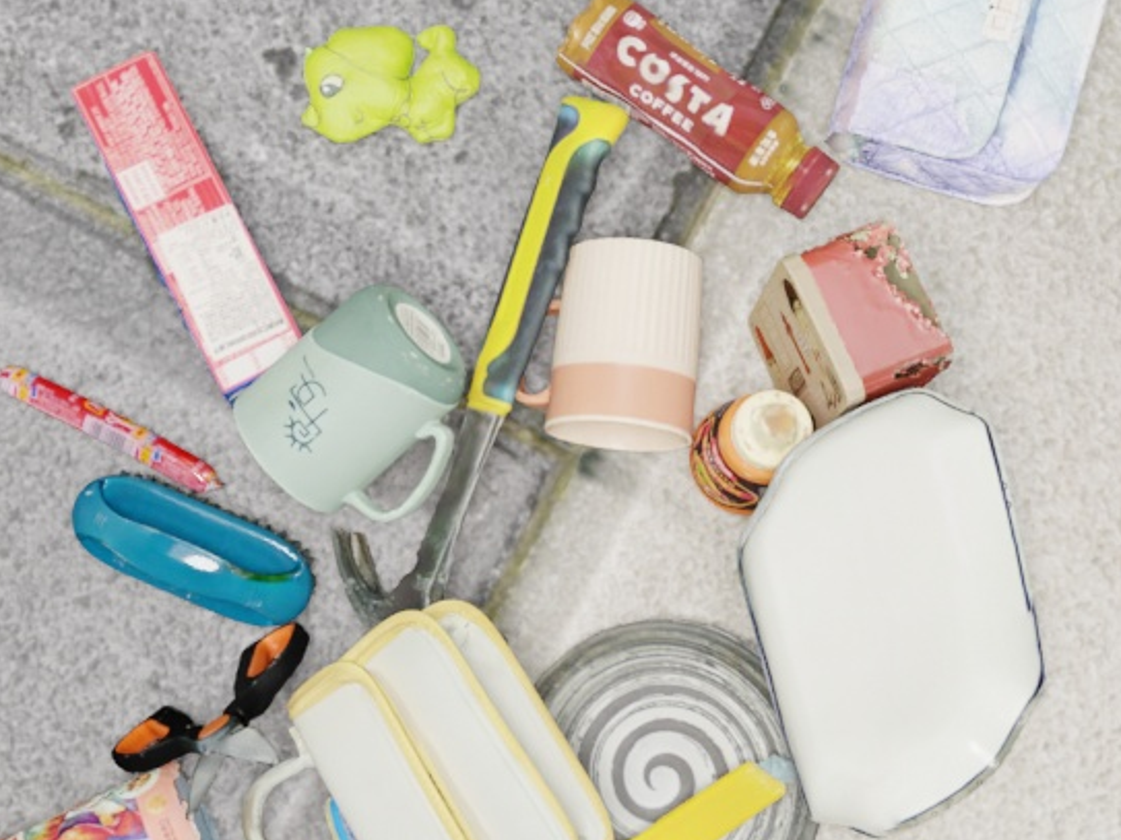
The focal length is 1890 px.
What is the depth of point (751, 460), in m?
0.993
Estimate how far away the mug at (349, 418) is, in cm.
102.2
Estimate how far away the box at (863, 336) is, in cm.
102.9
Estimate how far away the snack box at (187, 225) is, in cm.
109.8
